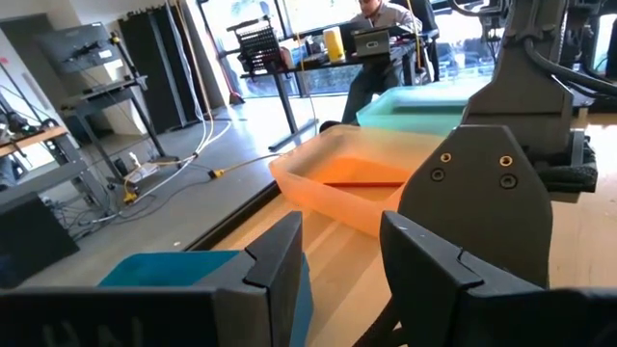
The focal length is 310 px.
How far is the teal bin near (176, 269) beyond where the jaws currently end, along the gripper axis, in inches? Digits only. 9.2
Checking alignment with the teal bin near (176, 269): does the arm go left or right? left
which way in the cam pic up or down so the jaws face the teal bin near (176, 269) down
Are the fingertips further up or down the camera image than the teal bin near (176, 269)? up
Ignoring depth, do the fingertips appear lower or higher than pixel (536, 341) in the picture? higher
